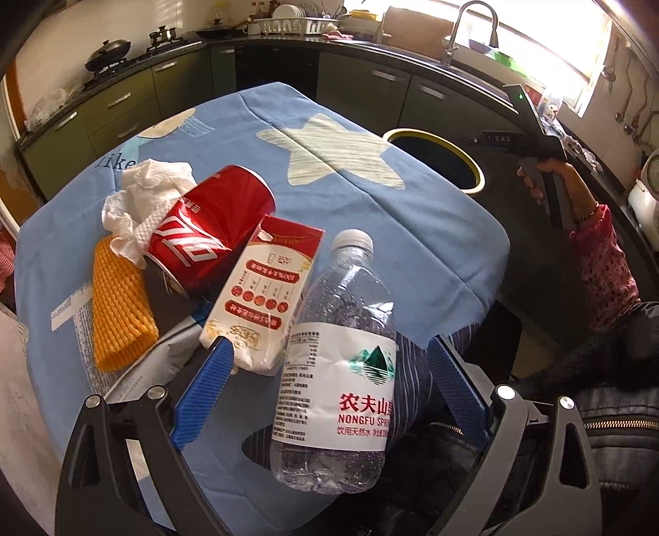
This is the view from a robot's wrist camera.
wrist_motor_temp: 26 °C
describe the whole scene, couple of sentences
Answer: Wide-angle view of a kitchen with green cabinets, dark counters, a stove and a sink under a bright window. In front is a table with a blue star-patterned cloth, holding a clear bottle, a red can, a carton, an orange foam net and a crumpled white tissue. A person on the right in a black jacket holds a dark device, and two gripper jaws with blue pads come in from the bottom.
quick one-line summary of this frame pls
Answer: A gripper with blue pads is over a cloth-covered table holding a plastic bottle, a red can, a drink carton and some packaging, in a kitchen.
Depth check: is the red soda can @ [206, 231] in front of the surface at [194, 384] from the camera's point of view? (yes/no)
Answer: no
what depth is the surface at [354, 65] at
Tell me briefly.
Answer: Depth: 70.8 centimeters.
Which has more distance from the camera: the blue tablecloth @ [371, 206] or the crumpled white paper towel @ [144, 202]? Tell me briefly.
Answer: It would be the blue tablecloth.
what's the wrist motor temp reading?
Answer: 26 °C
